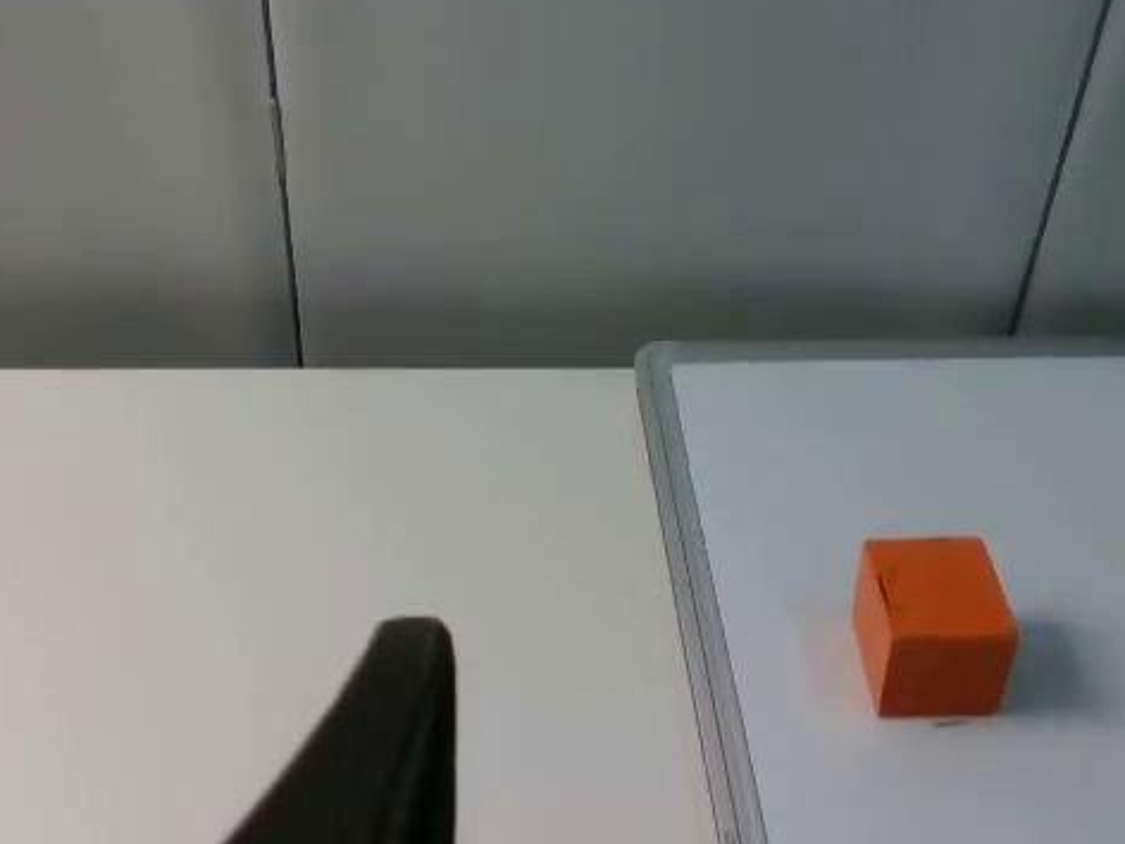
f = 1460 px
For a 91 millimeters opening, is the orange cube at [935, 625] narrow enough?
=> yes
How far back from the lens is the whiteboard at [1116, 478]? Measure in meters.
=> 0.715 meters
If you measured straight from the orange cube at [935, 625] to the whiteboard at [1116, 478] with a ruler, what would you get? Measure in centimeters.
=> 19.6 centimeters
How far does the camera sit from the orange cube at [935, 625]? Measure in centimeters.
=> 57.1 centimeters
